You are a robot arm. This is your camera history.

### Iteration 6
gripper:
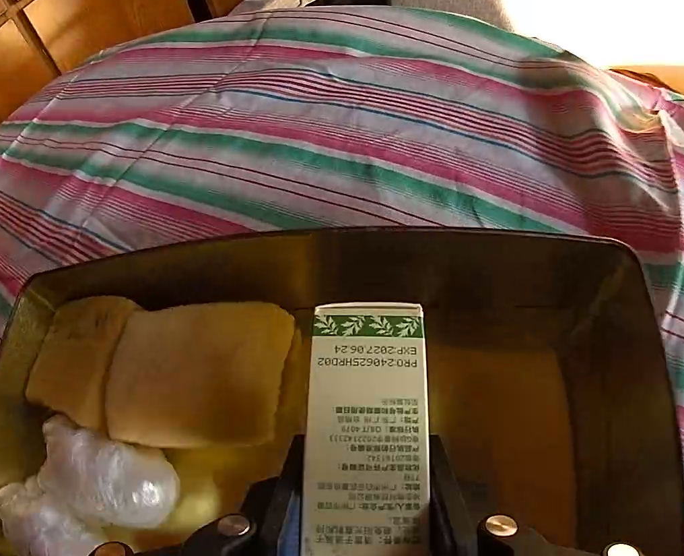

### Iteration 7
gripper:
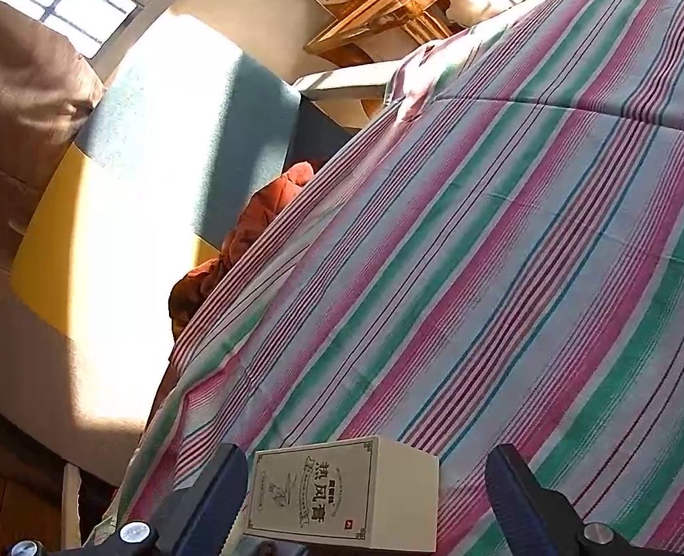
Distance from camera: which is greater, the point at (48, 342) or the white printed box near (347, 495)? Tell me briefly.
The point at (48, 342) is deeper.
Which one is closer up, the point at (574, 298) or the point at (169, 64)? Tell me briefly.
The point at (574, 298), it seems.
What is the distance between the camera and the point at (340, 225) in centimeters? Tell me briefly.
Roughly 39.0 centimetres.
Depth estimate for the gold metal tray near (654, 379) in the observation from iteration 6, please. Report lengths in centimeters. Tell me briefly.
Looks like 9.7 centimetres.
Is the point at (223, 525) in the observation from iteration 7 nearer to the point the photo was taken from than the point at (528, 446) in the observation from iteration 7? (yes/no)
Yes.
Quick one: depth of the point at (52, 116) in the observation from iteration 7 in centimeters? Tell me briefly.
74.5 centimetres or so.
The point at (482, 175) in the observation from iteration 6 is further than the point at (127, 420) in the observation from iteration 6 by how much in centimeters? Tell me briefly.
The point at (482, 175) in the observation from iteration 6 is farther by 7.0 centimetres.
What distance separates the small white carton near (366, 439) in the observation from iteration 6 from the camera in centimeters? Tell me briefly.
Maybe 9.3 centimetres.
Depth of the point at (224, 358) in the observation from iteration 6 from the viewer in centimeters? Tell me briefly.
Depth: 14.6 centimetres.
